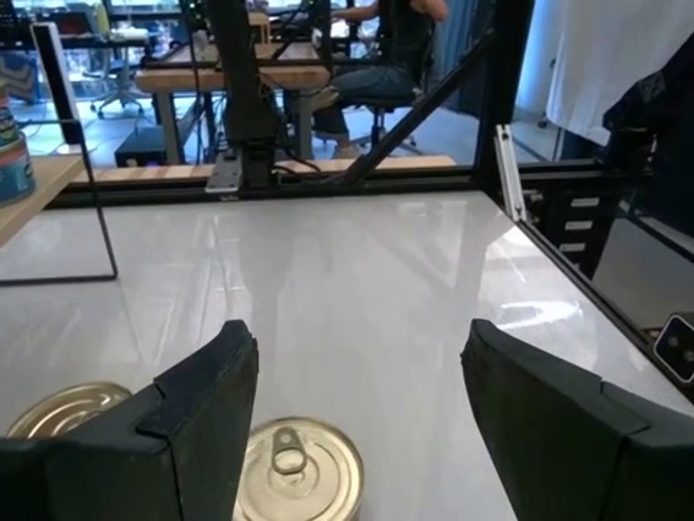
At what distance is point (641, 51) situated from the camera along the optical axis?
8.325 feet

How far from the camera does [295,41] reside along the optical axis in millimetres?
2324

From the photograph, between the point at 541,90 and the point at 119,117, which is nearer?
the point at 541,90

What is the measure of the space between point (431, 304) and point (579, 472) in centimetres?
43.7

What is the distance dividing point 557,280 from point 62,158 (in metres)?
0.550

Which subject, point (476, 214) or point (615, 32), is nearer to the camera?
point (476, 214)

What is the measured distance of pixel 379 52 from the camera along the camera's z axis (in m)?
2.295

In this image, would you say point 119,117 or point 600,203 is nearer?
point 600,203

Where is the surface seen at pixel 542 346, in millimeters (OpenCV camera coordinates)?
(182, 80, 447)

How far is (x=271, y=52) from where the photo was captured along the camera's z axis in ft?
6.925

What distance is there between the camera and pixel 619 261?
228.5cm

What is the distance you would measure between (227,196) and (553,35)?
3.215m

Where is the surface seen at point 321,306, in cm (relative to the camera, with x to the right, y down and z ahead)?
(-2.8, 4.8, 49.4)

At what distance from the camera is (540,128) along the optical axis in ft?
11.488

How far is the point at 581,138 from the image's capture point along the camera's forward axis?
305.9 cm

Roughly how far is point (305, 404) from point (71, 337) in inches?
9.74

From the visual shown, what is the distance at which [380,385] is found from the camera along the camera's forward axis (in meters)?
0.398

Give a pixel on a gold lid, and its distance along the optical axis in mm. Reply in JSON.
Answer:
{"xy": [300, 466], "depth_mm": 280}
